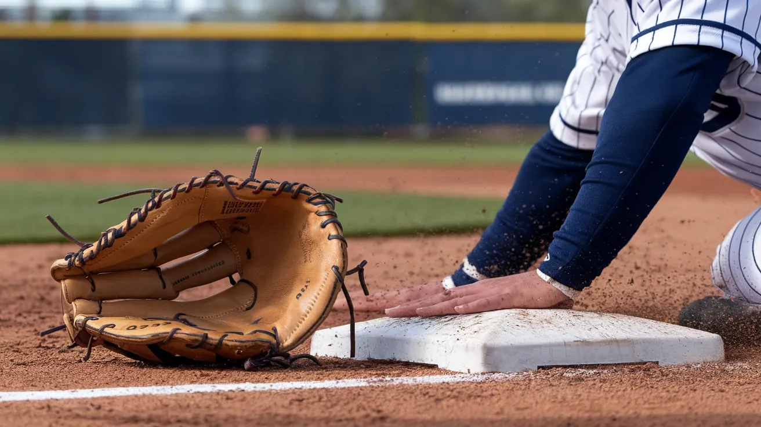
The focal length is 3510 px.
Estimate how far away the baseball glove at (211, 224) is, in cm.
371.8
